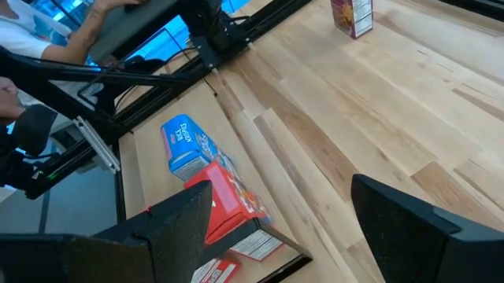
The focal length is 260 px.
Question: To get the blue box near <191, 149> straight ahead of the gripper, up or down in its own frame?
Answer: Go down.

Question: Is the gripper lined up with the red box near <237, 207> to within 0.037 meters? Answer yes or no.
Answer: no

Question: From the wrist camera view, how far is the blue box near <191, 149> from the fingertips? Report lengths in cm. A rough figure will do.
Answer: Approximately 19 centimeters.

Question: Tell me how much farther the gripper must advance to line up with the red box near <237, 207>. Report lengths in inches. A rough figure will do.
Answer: Roughly 4 inches ahead of the tips.

